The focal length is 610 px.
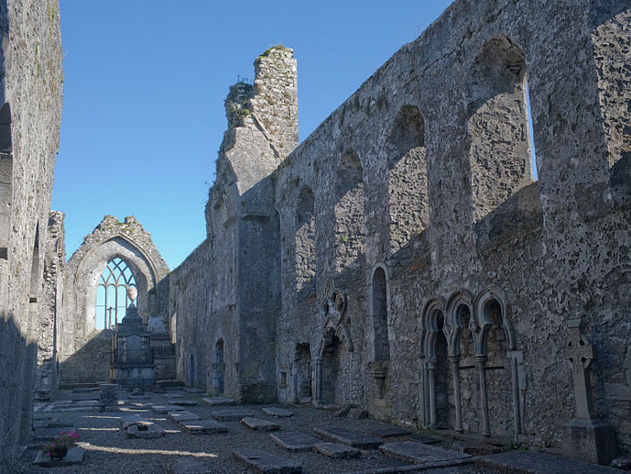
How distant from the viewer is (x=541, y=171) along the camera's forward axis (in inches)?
269

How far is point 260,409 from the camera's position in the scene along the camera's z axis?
513 inches

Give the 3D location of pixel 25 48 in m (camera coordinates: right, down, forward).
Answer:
(-2.57, -1.67, 5.52)

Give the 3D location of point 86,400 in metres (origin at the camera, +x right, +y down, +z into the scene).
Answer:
(-6.37, 4.54, 17.30)

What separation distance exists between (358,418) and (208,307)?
10707mm

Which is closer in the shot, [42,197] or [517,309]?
[517,309]

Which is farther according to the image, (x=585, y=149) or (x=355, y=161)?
(x=355, y=161)

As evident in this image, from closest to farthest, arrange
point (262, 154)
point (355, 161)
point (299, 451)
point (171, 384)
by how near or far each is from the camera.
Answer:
point (299, 451), point (355, 161), point (262, 154), point (171, 384)

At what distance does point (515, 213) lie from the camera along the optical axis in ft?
26.3

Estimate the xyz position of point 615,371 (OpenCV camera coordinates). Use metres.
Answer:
(2.79, 1.25, 5.61)

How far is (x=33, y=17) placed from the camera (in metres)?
5.81

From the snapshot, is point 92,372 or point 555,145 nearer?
point 555,145

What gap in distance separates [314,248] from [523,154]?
7068 mm

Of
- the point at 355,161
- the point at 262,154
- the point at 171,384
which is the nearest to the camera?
the point at 355,161

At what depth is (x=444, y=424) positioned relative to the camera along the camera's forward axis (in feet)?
27.7

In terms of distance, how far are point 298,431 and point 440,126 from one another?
16.5 ft

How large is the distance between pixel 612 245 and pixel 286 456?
429 cm

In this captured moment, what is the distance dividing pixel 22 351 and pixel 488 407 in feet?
18.4

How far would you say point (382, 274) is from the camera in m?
10.6

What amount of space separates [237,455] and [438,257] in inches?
151

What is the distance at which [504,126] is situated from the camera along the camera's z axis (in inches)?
324

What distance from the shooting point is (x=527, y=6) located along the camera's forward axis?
7188 mm

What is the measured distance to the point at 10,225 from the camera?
5.40 m
